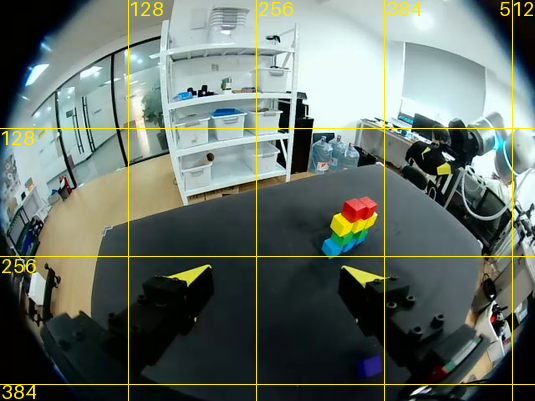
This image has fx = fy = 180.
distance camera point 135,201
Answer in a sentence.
From the viewpoint of this photo, point 135,201 is 158 cm away.
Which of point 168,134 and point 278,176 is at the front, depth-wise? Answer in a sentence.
Between point 168,134 and point 278,176, the one more in the foreground is point 168,134.
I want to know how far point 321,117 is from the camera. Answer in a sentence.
As far as I can tell, point 321,117 is 210 cm from the camera.
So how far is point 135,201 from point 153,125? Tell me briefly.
The Euclidean distance from point 135,201 to point 153,125 measures 154 cm.
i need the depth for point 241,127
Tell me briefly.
From the lens, point 241,127 is about 139 cm away.
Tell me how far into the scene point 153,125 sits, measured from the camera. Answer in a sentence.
Relative to the camera, point 153,125 sits at a depth of 225 cm.
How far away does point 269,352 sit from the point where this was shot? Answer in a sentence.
As far as I can tell, point 269,352 is 19 cm from the camera.
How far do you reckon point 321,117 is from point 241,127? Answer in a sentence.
Measured in 3D, the distance from point 321,117 to point 241,127 is 126 cm.
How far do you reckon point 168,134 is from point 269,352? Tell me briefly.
As the crow flies, point 168,134 to point 269,352 is 146 cm.
